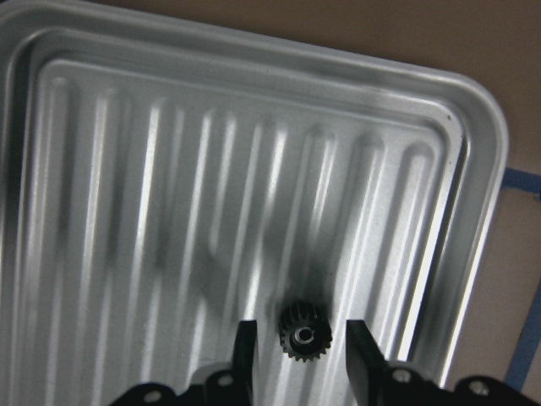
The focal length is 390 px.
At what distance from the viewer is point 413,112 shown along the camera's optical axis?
0.505 feet

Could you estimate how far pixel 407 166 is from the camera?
157 millimetres

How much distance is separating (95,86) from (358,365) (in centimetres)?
14.0

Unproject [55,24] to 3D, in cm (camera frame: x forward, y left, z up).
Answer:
(14.0, 7.8, 6.4)

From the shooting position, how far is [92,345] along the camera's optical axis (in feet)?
0.545

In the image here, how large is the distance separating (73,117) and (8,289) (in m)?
0.076

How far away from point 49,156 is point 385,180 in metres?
0.133

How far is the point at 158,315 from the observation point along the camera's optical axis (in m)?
0.165

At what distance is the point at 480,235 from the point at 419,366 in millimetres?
64

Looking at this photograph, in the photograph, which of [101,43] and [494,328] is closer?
[101,43]

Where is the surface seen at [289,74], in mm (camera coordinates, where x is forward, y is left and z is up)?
(149, -7, 48)

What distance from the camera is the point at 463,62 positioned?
0.153m

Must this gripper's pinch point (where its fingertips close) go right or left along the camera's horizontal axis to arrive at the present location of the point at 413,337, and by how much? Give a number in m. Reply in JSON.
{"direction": "right", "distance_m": 0.050}

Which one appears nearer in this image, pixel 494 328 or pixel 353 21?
pixel 353 21

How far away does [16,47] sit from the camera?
142mm

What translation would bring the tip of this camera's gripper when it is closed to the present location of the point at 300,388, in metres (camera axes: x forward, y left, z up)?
(0.013, -0.001, -0.024)

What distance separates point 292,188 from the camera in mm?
158

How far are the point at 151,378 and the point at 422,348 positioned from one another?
11.8 centimetres

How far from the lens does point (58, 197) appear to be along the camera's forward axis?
155 millimetres

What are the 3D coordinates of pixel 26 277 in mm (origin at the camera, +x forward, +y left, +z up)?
(160, 100, -31)

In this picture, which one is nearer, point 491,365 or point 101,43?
point 101,43

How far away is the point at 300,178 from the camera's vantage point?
157 mm

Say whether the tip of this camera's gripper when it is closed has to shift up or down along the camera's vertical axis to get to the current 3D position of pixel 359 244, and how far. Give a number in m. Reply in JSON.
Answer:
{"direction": "up", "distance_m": 0.040}

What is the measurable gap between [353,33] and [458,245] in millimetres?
94

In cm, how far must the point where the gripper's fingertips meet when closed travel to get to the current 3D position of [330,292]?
2.5
